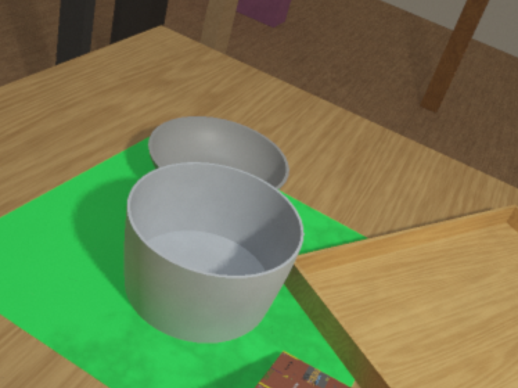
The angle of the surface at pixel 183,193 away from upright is 5°.
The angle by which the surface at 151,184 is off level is 87°.
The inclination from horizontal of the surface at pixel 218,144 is 44°.
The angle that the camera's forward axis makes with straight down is 55°.
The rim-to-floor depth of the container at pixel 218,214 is 2.5 inches.
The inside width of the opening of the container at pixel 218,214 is 4.8 inches.
